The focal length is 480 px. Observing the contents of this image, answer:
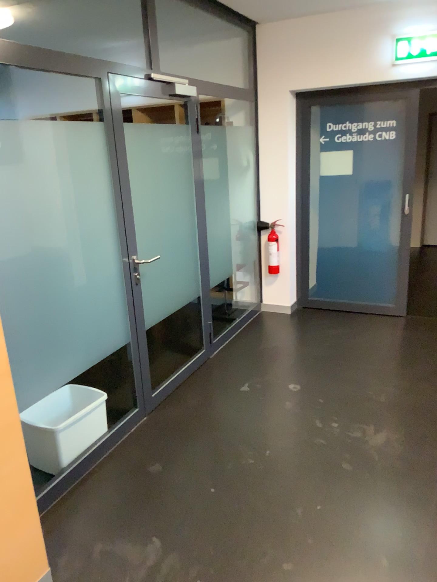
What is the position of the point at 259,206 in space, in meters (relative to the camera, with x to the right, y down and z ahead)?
(0.40, -0.74, 4.60)

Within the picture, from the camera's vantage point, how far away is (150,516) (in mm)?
2203

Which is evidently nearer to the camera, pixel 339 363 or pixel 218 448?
pixel 218 448

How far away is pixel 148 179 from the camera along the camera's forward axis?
114 inches

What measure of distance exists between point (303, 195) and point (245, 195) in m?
0.54

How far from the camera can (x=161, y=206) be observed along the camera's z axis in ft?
10.1

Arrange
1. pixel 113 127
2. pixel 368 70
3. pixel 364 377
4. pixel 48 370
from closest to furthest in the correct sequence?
pixel 48 370 → pixel 113 127 → pixel 364 377 → pixel 368 70

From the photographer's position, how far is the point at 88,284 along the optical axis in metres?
2.50

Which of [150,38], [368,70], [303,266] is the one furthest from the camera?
[303,266]

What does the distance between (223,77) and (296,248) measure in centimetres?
173

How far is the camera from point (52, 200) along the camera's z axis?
2207mm

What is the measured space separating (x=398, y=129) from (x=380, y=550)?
10.9 ft

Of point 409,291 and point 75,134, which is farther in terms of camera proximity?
point 409,291

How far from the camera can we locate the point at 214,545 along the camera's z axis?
202 centimetres

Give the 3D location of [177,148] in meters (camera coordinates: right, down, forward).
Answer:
(-0.27, -0.92, 3.22)

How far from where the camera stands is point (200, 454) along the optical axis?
263 cm

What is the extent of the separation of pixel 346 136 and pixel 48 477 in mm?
3592

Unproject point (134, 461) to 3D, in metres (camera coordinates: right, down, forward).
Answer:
(-0.45, 0.96, 2.60)

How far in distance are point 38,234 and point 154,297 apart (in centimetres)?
116

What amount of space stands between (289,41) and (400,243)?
2003 millimetres

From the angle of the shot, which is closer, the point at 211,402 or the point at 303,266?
the point at 211,402

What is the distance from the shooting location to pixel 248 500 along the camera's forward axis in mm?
2270

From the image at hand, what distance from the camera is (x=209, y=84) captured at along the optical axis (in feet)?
11.8
